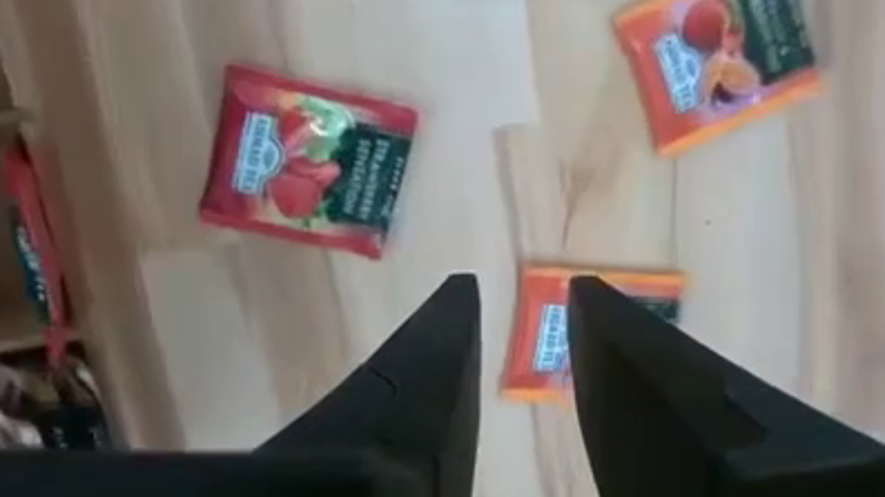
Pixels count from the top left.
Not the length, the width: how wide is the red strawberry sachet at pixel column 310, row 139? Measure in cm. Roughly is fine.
Roughly 7 cm.
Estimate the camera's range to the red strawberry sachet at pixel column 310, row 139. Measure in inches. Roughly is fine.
Looks like 11 in.
